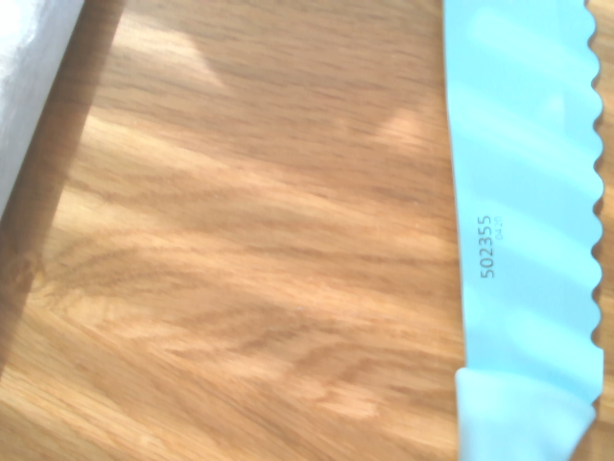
Prompt: How far apart are the spot at x=582, y=46 and the spot at x=405, y=231 in real space, point to point? (in centimetres) Reply in plain English.
Response: The real-world distance between the spot at x=582, y=46 and the spot at x=405, y=231 is approximately 6.2 centimetres.

Prompt: Please estimate how far the spot at x=423, y=231 lies from the spot at x=184, y=70. (in centimetres) Reply in plain English.
Response: The distance of the spot at x=423, y=231 from the spot at x=184, y=70 is about 7.3 centimetres.

Prompt: Find the depth of the spot at x=405, y=231. (in centimetres) Reply in plain English.
Response: In camera coordinates, the spot at x=405, y=231 has a depth of 14.7 centimetres.

